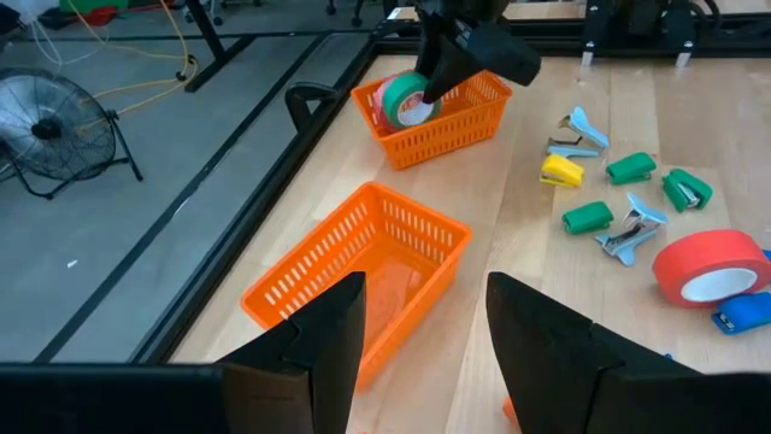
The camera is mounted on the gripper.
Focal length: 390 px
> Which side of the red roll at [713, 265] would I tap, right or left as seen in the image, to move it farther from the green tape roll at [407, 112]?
left
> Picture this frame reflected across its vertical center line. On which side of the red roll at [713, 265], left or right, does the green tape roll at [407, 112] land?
right
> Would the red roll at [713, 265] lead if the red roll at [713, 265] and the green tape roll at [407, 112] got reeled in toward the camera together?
yes
